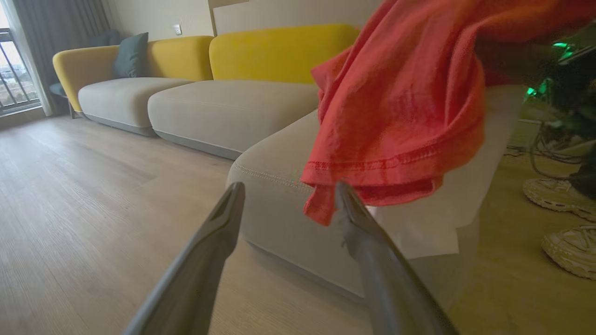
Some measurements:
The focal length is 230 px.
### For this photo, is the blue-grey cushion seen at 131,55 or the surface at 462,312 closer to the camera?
surface at 462,312

